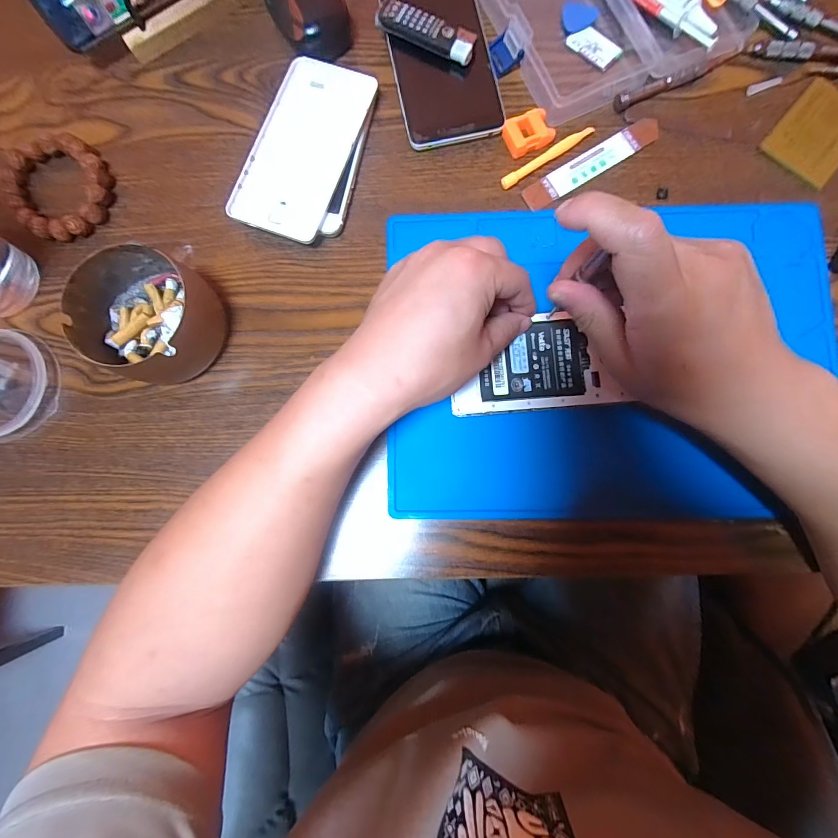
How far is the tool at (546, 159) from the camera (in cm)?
30.0
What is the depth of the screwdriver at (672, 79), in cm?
30.0
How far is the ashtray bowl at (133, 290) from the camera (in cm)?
27.5
